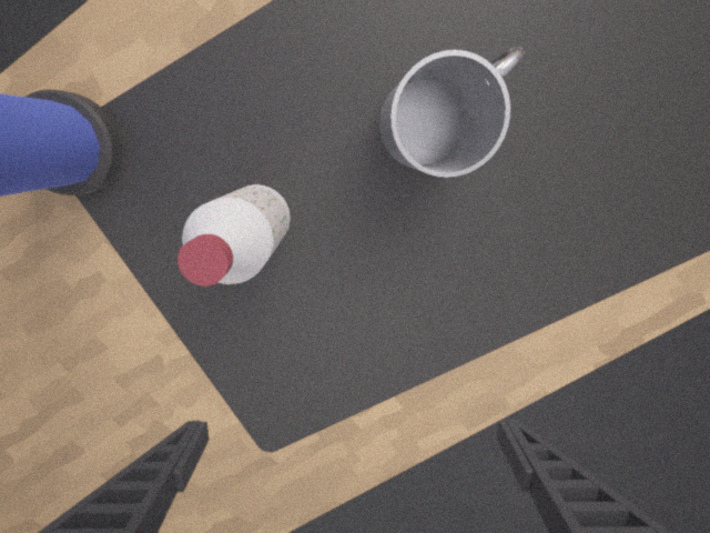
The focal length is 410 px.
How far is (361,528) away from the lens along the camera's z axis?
132.4cm

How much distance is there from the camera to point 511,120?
0.378m

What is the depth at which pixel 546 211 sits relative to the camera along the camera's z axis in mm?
403

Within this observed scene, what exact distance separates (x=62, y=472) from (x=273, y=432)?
259 millimetres

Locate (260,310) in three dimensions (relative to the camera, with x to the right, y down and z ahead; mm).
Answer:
(-99, 46, 429)

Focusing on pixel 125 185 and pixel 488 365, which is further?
pixel 488 365

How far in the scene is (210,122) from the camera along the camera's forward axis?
37.5 centimetres

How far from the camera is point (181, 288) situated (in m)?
0.420

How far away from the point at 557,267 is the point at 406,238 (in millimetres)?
159

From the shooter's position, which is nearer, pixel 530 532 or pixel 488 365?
pixel 488 365

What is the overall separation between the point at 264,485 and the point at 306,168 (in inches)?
14.96

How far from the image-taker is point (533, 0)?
1.149 ft

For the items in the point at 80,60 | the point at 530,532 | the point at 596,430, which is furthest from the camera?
the point at 530,532

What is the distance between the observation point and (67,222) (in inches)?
15.77

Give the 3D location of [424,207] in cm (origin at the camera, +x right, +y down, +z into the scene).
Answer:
(6.8, -5.8, 40.0)

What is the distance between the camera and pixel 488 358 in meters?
0.450

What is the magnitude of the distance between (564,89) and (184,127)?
0.347 meters
